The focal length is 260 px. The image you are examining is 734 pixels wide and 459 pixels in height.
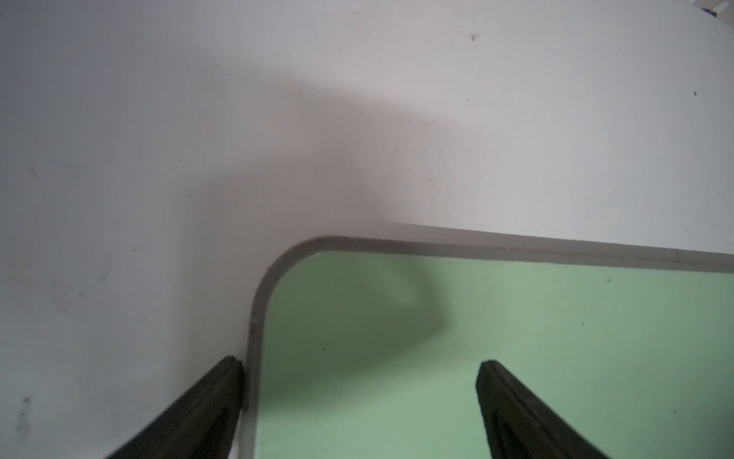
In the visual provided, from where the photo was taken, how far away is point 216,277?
9.3 centimetres

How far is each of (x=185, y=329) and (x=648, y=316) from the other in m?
0.239

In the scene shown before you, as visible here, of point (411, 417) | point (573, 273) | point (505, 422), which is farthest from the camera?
point (573, 273)

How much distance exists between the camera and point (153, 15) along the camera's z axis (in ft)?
0.297

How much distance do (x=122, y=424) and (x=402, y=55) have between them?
0.552 ft

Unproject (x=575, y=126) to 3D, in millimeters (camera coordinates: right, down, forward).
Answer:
(118, -52, 143)

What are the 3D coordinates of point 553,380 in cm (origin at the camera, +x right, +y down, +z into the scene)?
(9.6, 7.4, 13.0)

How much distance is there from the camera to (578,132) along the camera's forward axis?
14.3cm

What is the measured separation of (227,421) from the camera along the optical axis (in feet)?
0.279

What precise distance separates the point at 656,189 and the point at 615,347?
9.5cm

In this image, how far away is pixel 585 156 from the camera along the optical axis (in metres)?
0.144

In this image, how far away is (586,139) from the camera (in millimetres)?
144

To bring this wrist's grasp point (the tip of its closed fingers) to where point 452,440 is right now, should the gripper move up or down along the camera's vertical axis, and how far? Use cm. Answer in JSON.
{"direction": "down", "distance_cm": 3.9}

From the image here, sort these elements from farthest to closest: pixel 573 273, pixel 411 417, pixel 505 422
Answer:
pixel 573 273 → pixel 411 417 → pixel 505 422

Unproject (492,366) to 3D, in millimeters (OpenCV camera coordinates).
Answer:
(45, 46, 90)

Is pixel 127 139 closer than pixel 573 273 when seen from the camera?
Yes

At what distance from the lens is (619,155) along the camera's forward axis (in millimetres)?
151

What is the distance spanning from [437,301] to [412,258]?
0.073 ft

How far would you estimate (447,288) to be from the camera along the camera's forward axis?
118 mm

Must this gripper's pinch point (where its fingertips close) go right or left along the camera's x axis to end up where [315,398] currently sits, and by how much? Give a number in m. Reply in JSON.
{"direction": "left", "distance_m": 0.019}

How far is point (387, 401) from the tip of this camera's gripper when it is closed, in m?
0.023

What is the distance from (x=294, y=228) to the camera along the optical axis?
10.1 centimetres

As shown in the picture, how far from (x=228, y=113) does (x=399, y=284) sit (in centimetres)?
9.3

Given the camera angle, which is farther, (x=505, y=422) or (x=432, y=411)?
(x=432, y=411)

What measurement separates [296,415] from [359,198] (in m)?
0.083

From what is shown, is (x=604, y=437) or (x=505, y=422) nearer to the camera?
(x=505, y=422)

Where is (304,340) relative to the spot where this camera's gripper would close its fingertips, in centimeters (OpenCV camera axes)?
(-2.3, -0.9, 0.4)
